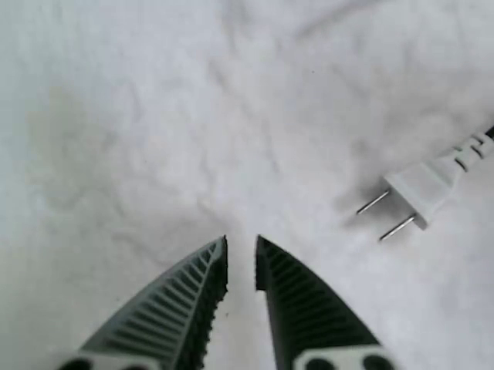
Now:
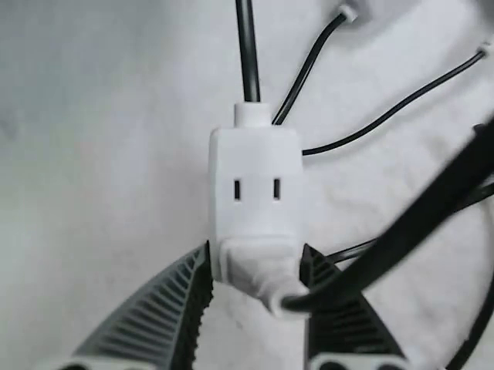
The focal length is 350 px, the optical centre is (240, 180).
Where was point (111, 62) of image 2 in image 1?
out of view
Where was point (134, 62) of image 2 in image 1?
out of view
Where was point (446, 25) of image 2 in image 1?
out of view
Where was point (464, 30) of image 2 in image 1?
out of view
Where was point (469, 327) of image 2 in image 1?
out of view
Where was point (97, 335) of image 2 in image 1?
on the gripper
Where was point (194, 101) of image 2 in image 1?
out of view
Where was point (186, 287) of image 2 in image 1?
on the gripper
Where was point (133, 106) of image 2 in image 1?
out of view
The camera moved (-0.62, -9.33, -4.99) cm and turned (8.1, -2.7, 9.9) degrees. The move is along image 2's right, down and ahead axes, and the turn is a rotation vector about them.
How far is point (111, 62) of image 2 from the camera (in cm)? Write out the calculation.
In image 1: out of view, so can't triangulate
Estimated depth ≈ 20.2 cm
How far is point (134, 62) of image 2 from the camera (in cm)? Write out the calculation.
In image 1: out of view, so can't triangulate
Estimated depth ≈ 19.9 cm
